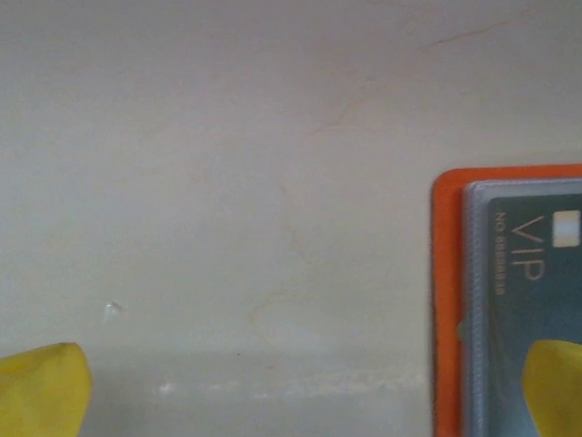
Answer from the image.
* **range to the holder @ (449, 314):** 5 inches
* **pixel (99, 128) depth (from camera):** 5 inches
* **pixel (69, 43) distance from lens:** 5 inches
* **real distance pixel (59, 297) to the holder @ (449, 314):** 5 inches
